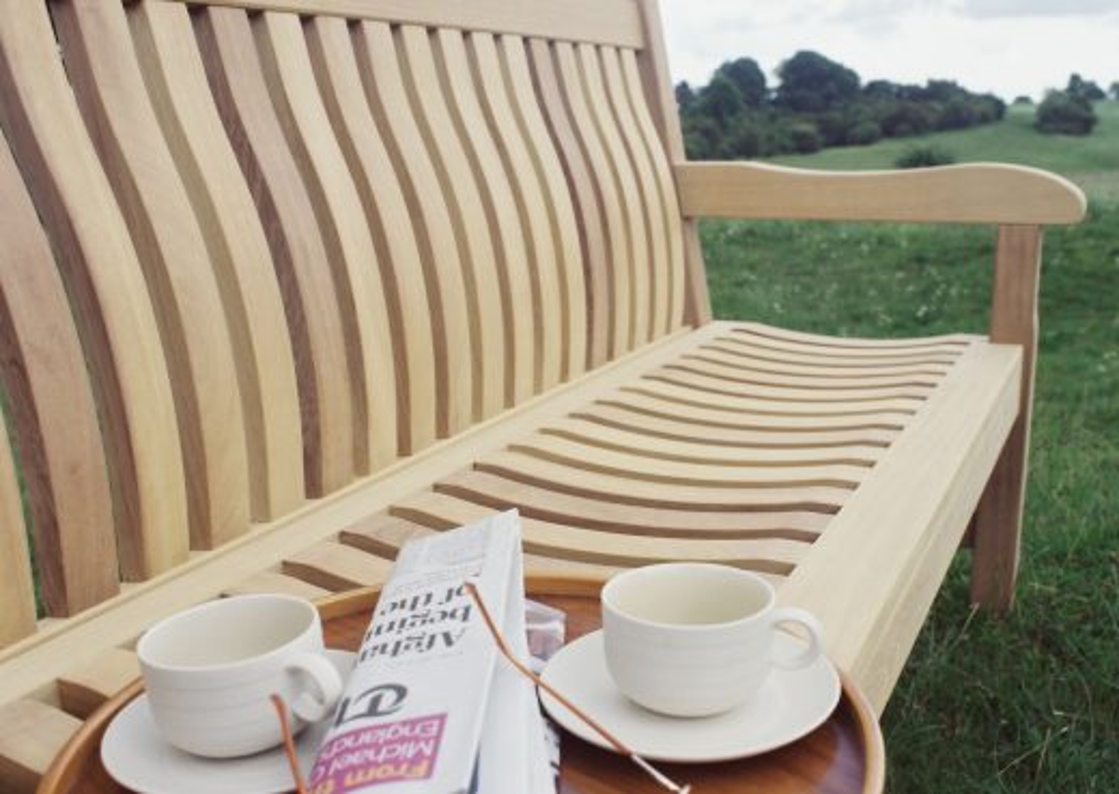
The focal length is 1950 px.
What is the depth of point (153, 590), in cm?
150.5
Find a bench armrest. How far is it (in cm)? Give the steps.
Position in the image: (881, 192)
Endpoints: (678, 188), (1083, 201)
Span in pixels = √((1083 − 678)² + (201 − 188)²) = 405 px
Physical span ≈ 47.9 cm
Depth = focal length × physical span / span in pixels = 1950 × 47.9 / 405 = 230.6 cm
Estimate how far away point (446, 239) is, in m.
1.89
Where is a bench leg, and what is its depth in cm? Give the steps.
Position in the image: (1014, 450)
Endpoints: (993, 610), (1023, 227)
Span in pixels = √((1023 − 993)² + (610 − 227)²) = 384 px
Physical span ≈ 47.2 cm
Depth = focal length × physical span / span in pixels = 1950 × 47.2 / 384 = 239.7 cm
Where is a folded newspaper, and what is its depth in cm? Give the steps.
Position in the image: (442, 678)
Endpoints: (412, 792), (485, 519)
Span in pixels = √((485 − 412)² + (792 − 519)²) = 283 px
Physical span ≈ 15.4 cm
Depth = focal length × physical span / span in pixels = 1950 × 15.4 / 283 = 106.1 cm
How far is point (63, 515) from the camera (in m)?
1.43
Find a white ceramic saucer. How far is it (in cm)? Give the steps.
Position in the image: (685, 734)
Endpoints: (543, 702), (829, 715)
Span in pixels = √((829 − 543)² + (715 − 702)²) = 286 px
Physical span ≈ 16.5 cm
Depth = focal length × physical span / span in pixels = 1950 × 16.5 / 286 = 112.5 cm
